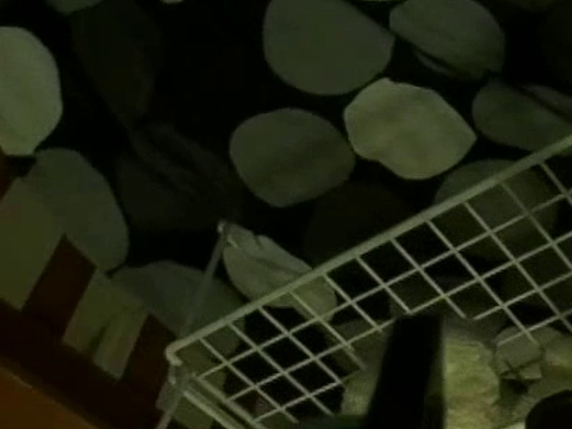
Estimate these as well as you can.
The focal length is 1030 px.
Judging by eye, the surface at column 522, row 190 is 75.9 cm from the camera.
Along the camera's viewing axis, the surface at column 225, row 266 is 88.0 cm out.
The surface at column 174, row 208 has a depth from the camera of 86.0 cm.
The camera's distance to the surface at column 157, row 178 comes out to 85.1 cm.
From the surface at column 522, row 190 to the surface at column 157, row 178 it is 28.8 cm.
